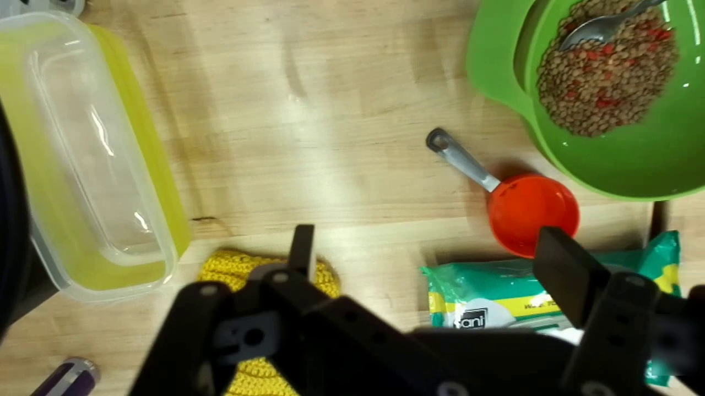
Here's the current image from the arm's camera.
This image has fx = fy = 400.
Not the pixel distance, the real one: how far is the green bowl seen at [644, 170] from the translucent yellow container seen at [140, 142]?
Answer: Roughly 41.0 cm.
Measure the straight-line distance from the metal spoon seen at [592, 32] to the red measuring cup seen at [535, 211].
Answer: That's roughly 15.8 cm.
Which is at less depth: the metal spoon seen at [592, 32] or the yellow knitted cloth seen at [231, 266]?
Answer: The metal spoon is closer to the camera.
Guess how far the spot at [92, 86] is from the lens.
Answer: Estimated at 36.7 cm.
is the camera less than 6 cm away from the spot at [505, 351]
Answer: No.
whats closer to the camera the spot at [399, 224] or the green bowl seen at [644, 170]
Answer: The closer one is the green bowl seen at [644, 170].
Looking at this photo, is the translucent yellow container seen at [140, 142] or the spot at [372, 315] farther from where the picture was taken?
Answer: the translucent yellow container seen at [140, 142]
